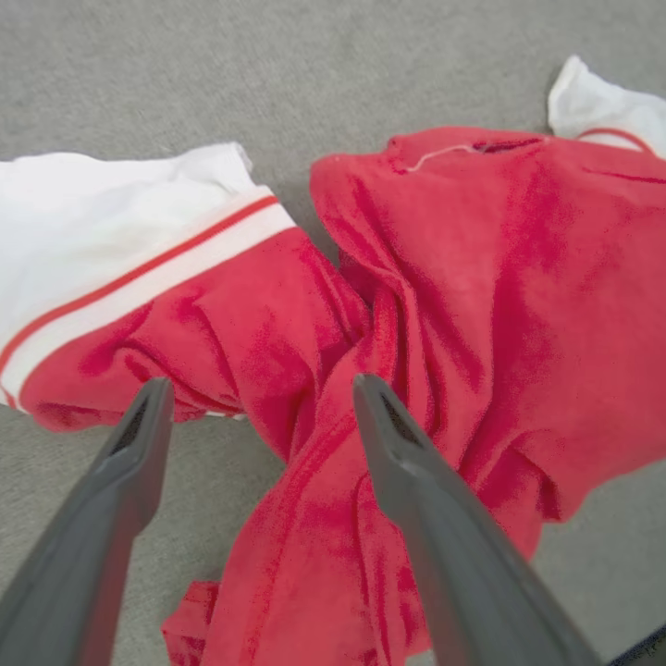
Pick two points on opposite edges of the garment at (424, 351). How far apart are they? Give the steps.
Actual size ≈ 14.4 cm
Edge pixels: (311, 181), (539, 526)
Apparent size = √((539 − 311)² + (526 − 181)²) = 414 px
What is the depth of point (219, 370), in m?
0.15
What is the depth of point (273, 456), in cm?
18.8
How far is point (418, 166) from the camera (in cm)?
15.0
